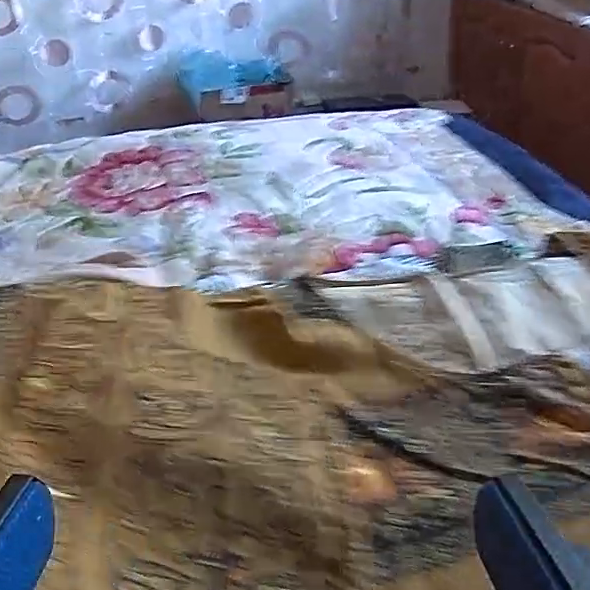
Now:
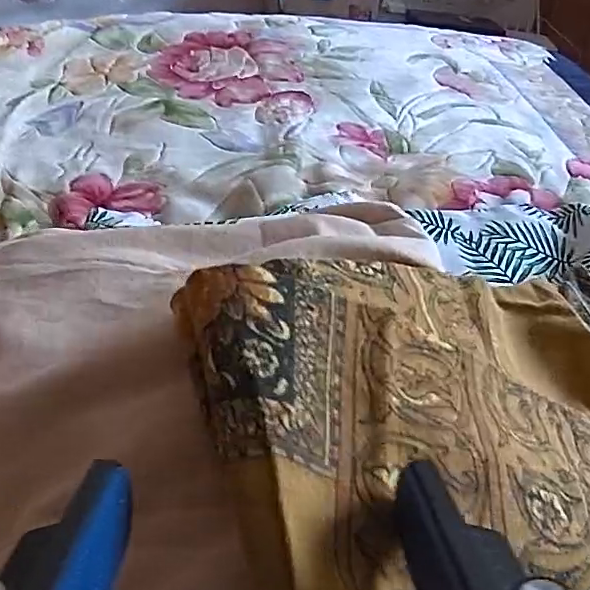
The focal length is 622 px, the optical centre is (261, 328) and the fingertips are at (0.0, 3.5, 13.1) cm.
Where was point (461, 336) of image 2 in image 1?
[145, 320]
